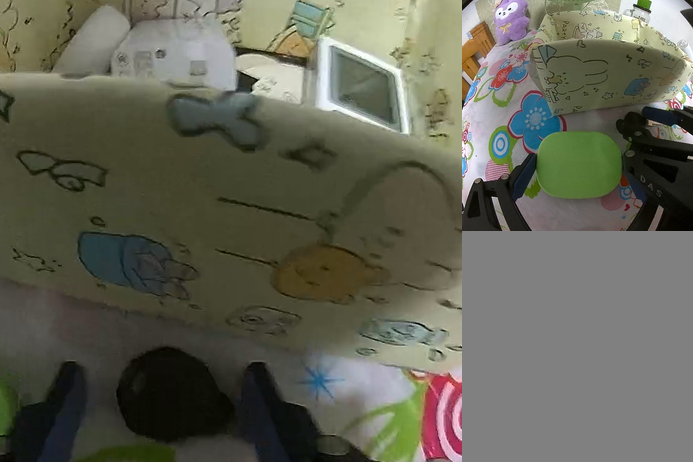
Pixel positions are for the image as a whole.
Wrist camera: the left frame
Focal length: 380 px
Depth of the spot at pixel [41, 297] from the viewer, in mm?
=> The spot at pixel [41, 297] appears at a camera distance of 128 mm.
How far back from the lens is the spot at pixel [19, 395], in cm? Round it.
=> The depth of the spot at pixel [19, 395] is 11 cm.
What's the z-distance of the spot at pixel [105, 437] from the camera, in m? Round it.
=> The camera sees the spot at pixel [105, 437] at a depth of 0.11 m.
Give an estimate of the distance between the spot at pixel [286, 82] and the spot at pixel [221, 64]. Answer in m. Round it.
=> The spot at pixel [286, 82] and the spot at pixel [221, 64] are 0.05 m apart.
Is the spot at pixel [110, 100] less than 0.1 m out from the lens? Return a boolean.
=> True
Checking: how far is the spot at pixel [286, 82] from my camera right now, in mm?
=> The range from the camera to the spot at pixel [286, 82] is 176 mm.
